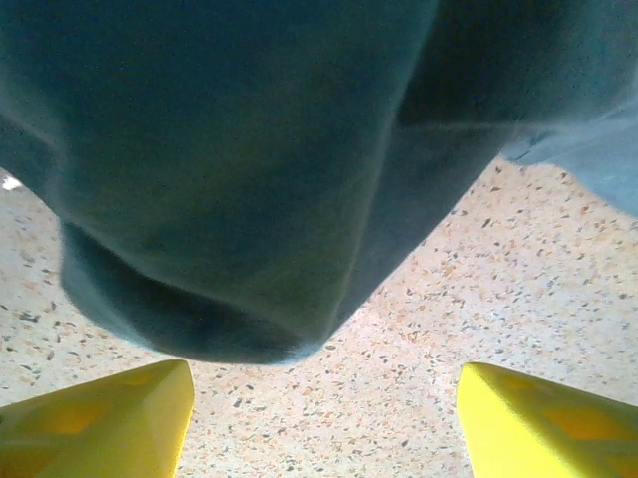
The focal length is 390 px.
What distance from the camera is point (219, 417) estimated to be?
0.17 m

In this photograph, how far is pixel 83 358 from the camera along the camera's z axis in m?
0.14

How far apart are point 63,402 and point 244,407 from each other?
0.11 meters

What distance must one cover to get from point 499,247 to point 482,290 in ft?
0.07

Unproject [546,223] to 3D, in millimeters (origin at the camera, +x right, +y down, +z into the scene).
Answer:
(96, -6, 161)

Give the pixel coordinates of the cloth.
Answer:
[250,169]

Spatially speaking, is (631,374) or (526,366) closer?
(526,366)

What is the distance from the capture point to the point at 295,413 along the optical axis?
17.9 centimetres

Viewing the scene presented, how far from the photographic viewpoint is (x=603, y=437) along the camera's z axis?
6.2 centimetres

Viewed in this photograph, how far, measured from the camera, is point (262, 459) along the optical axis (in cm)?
18.8

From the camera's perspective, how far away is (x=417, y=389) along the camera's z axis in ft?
0.63

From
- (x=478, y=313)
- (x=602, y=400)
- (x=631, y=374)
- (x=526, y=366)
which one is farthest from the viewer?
(x=631, y=374)

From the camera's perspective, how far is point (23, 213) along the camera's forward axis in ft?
0.37

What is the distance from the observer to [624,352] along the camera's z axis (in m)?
0.22

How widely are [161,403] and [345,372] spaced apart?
0.357 feet

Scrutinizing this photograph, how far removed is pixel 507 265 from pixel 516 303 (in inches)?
0.97

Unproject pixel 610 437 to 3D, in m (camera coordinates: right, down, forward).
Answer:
(0.047, 0.032, 0.062)

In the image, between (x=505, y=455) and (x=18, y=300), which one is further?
(x=18, y=300)
